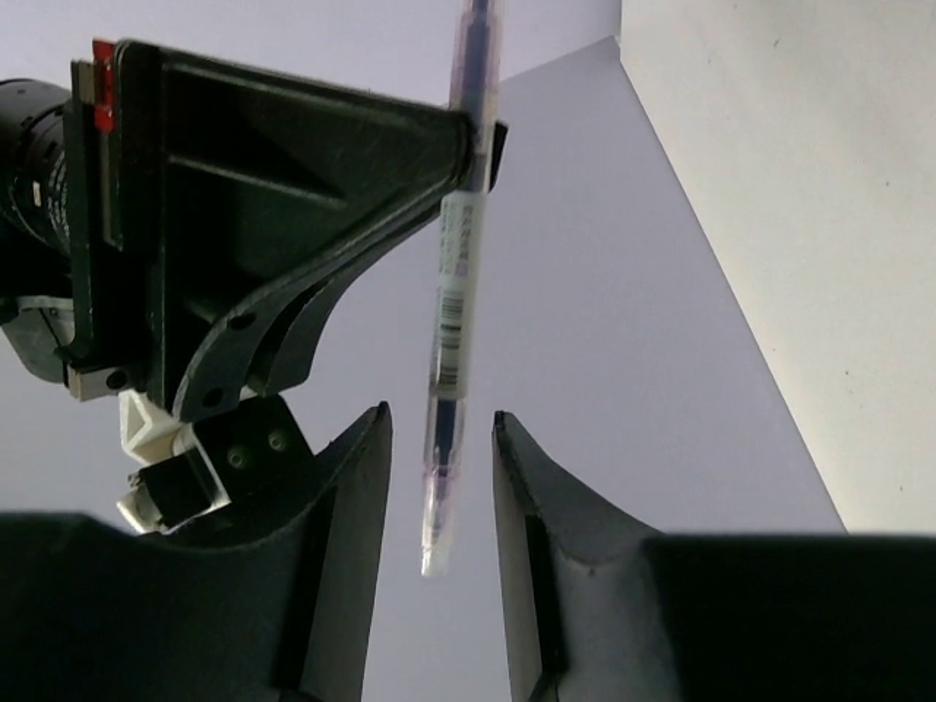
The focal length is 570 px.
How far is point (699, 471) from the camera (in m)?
0.62
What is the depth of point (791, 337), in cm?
54.6
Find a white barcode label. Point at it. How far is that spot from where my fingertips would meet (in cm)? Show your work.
Where the fingertips would meet: pixel (443, 422), depth ≈ 14.9 cm
White barcode label: pixel (462, 208), depth ≈ 12.1 cm
Forward = object depth - fingertip depth = 12.1 - 14.9 = -2.8 cm
Right of the fingertips ≈ 0.5 cm
Down from the fingertips ≈ -4.9 cm
Distance = sqrt(forward^2 + right^2 + down^2) = sqrt((-2.8)^2 + 0.5^2 + (-4.9)^2) = 5.7 cm
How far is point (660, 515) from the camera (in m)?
0.62
